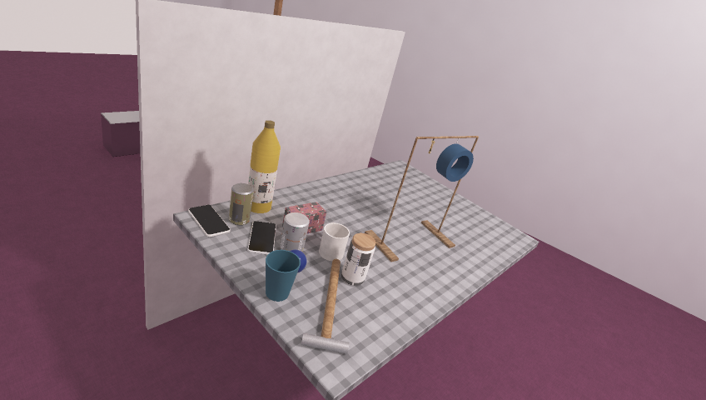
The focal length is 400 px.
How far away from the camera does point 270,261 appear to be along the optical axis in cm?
103.7

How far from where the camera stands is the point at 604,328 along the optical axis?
2433 millimetres

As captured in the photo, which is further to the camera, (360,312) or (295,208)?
(295,208)

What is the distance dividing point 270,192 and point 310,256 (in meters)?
0.27

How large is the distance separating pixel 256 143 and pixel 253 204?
8.37 inches

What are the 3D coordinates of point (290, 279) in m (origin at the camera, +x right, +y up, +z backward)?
(-0.155, -0.199, -1.007)

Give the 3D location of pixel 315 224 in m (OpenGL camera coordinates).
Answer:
(-0.124, -0.081, -1.322)

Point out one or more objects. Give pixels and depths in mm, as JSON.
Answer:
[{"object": "mug", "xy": [332, 244], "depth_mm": 1202}, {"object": "can", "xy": [294, 232], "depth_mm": 1168}, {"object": "phone", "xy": [262, 237], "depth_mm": 1239}, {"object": "cup", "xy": [278, 279], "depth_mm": 992}]

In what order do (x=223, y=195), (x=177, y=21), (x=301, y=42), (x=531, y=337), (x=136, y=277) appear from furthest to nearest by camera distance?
(x=531, y=337)
(x=136, y=277)
(x=223, y=195)
(x=301, y=42)
(x=177, y=21)

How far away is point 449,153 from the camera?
124.2cm

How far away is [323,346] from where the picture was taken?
93.5 cm

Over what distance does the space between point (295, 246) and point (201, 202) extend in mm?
570

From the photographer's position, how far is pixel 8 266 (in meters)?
1.82

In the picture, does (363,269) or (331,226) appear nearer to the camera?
(363,269)

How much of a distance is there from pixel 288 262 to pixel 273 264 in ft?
0.13

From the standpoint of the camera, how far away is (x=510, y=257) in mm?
1491

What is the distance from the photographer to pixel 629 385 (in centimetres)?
208.1

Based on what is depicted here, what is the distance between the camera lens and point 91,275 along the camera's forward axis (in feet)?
6.17
